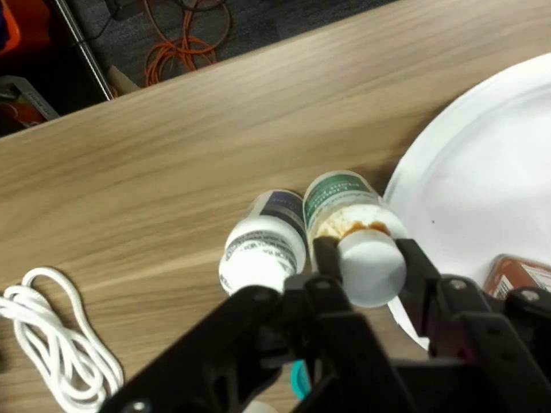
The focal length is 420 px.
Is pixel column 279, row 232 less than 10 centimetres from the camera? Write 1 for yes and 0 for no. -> 0
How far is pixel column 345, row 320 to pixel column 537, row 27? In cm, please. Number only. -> 22.4
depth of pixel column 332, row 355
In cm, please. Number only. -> 8.9
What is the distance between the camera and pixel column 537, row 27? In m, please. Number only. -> 0.231
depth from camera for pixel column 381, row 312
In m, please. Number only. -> 0.306
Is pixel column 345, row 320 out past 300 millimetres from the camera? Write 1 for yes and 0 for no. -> 0
